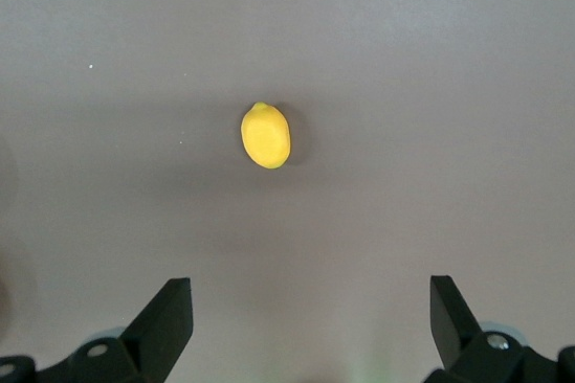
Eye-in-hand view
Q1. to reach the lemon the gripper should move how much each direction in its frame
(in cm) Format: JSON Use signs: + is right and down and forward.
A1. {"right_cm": -7.8, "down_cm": -1.4, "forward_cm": 36.5}

